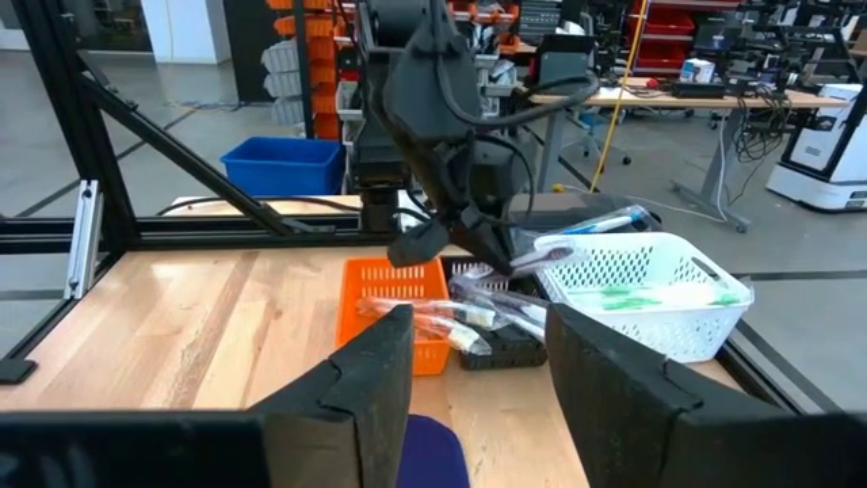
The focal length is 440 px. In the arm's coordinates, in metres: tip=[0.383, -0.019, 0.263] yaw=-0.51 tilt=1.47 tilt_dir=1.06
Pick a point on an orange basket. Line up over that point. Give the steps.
Orange basket: pixel (371, 278)
Where the gripper would land: below the picture
Offset right in the picture: about -0.084 m
Offset up in the picture: about 0.365 m
Picture right, in the arm's axes = (cos(yaw), sin(yaw)) = (cos(-0.51), sin(-0.51)) = (0.873, -0.488)
Picture up, in the arm's axes = (-sin(yaw), cos(yaw)) = (0.488, 0.873)
Move = offset right * picture right + offset up * picture up = -0.084 * (0.873, -0.488) + 0.365 * (0.488, 0.873) = (0.105, 0.360) m
Target = tip + move = (0.383, -0.019) + (0.105, 0.360) = (0.488, 0.341) m
Length of the move = sqrt(0.105^2 + 0.360^2) = 0.375 m
Already lined up (within 0.02 m)? 0.375 >= 0.02, so no
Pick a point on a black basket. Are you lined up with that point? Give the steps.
Black basket: pixel (519, 351)
Where the gripper would land: below the picture
Offset right in the picture: about 0.075 m
Offset up in the picture: about 0.248 m
Picture right, in the arm's axes = (cos(yaw), sin(yaw)) = (cos(-0.51), sin(-0.51)) = (0.873, -0.488)
Picture up, in the arm's axes = (-sin(yaw), cos(yaw)) = (0.488, 0.873)
Move = offset right * picture right + offset up * picture up = 0.075 * (0.873, -0.488) + 0.248 * (0.488, 0.873) = (0.186, 0.180) m
Target = tip + move = (0.383, -0.019) + (0.186, 0.180) = (0.569, 0.161) m
Length of the move = sqrt(0.186^2 + 0.180^2) = 0.259 m
Lined up (within 0.02 m)? 0.259 >= 0.02, so no
